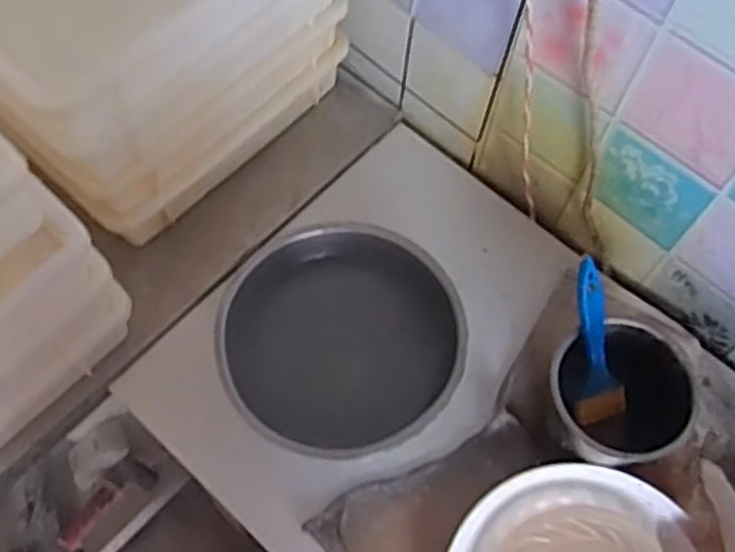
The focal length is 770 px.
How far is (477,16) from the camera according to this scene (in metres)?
0.655

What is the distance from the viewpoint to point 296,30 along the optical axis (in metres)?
0.701

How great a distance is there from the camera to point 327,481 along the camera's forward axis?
2.179ft

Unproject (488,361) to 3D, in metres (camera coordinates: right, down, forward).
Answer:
(0.113, 0.080, 0.720)

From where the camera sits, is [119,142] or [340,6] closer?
[119,142]

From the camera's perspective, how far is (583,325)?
634 mm

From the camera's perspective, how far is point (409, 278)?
676 mm

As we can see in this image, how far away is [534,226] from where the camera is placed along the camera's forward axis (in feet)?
2.569

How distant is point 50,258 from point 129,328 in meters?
0.195

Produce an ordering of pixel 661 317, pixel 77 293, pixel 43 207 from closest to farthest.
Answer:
1. pixel 43 207
2. pixel 77 293
3. pixel 661 317

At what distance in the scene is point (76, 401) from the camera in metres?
0.695

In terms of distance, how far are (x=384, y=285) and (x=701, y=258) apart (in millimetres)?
276

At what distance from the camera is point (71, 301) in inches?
23.38

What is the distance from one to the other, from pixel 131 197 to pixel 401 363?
276 millimetres

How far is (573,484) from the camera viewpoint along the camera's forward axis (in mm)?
661

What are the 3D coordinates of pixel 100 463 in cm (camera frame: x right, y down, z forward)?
(-43.6, 30.7, 126.4)

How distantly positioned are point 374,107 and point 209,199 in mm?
210

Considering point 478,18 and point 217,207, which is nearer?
point 478,18

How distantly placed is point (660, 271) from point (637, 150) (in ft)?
0.460

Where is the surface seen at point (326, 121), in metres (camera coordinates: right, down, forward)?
(-0.044, -0.166, 0.828)

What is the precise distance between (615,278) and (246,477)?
0.408 meters

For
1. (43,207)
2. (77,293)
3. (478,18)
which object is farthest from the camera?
(478,18)

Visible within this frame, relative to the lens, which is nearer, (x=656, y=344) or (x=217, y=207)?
(x=656, y=344)
